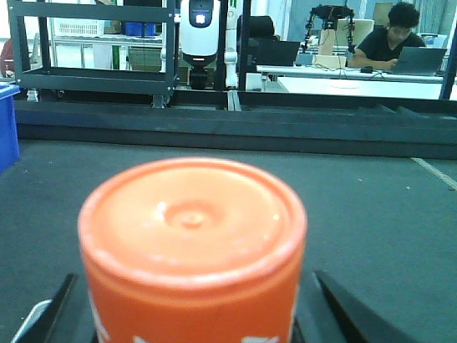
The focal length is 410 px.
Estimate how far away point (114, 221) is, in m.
0.08
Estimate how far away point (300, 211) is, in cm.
8.5
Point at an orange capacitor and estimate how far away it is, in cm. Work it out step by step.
Pixel: (191, 268)
Edge pixels: (87, 279), (299, 279)
Apparent size = 299 - 87 = 212 px
Real size ≈ 4.1 cm
Depth = focal length × real size / apparent size = 410 × 4.1 / 212 = 7.9 cm
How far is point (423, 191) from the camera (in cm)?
88.1
